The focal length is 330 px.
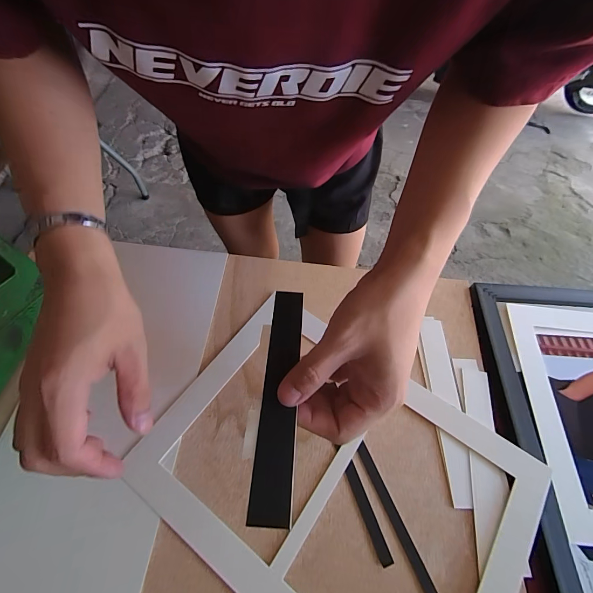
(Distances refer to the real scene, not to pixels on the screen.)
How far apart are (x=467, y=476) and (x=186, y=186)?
1.545 metres

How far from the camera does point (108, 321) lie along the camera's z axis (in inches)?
8.81

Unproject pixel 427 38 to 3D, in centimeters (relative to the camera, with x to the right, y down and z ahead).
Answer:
(8.6, -17.1, 22.1)

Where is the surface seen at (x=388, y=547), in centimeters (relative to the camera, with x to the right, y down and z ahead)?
(7.3, 19.8, 26.4)

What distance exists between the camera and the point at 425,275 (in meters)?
0.225

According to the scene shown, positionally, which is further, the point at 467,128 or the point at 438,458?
the point at 438,458

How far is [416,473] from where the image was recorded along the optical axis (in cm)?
29.3

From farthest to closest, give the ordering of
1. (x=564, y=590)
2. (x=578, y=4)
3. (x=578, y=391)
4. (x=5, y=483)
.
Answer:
(x=578, y=391) → (x=5, y=483) → (x=564, y=590) → (x=578, y=4)

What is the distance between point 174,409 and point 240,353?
0.259ft

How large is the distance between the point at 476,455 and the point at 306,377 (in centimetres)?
19.4

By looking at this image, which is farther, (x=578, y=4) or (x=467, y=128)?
(x=467, y=128)

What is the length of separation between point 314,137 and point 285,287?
157 mm

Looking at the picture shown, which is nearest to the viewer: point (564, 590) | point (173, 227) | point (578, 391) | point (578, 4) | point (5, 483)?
point (578, 4)

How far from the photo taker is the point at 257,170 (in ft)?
1.339

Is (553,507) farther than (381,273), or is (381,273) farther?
(553,507)

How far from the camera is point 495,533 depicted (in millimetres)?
269

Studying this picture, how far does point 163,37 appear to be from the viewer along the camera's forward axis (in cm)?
21.8

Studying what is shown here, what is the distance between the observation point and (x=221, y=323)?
0.357 meters

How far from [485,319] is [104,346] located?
36.6 centimetres

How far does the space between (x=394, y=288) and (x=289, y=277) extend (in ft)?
0.617

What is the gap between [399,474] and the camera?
292 millimetres

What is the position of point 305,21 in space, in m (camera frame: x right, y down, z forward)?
(0.006, -0.171, 0.209)

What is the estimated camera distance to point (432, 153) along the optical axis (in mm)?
284
